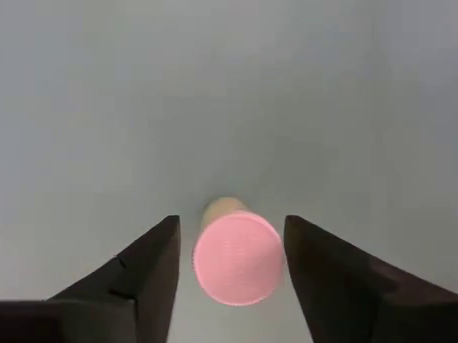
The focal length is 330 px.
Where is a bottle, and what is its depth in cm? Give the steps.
Position in the image: (237, 256)
Endpoints: (238, 211), (238, 305)
Span in the image = 305 - 211 = 94 px
Real span ≈ 2.5 cm
Distance from the camera = focal length × real span / span in the image = 330 × 2.5 / 94 = 8.8 cm
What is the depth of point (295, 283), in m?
0.098
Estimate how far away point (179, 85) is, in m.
0.144
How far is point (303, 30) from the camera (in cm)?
14.3
